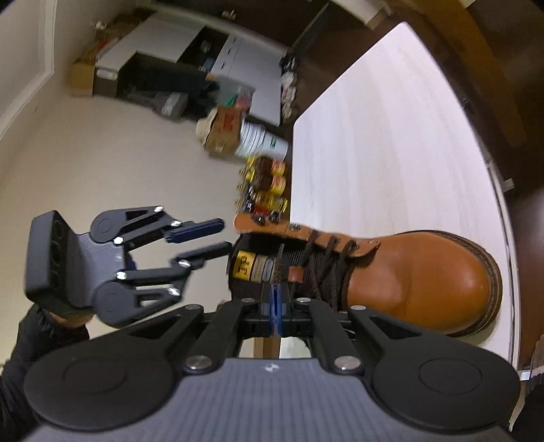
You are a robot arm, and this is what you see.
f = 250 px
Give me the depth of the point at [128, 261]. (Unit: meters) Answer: 0.220 meters
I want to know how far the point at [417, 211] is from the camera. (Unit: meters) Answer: 0.275 meters
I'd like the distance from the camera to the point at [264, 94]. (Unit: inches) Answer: 88.4 inches
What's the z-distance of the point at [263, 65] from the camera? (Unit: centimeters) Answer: 242.1 centimeters
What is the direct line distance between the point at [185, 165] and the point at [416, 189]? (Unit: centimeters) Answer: 194.1 centimeters
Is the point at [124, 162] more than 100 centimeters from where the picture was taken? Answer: yes
